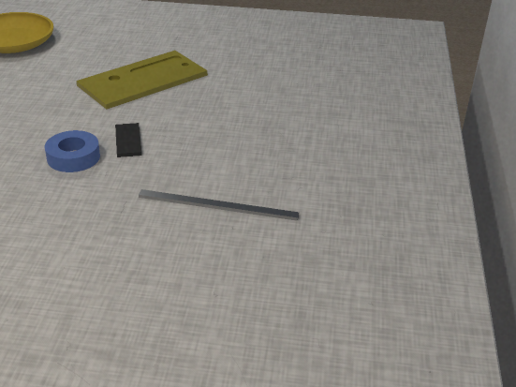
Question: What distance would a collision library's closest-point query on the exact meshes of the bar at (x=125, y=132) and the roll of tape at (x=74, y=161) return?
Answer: 2.0 centimeters.

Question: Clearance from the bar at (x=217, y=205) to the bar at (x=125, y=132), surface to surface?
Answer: 7.7 centimeters.

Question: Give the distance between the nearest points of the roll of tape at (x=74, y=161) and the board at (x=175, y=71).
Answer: 8.8 centimeters.

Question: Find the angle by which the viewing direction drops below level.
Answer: 36°.

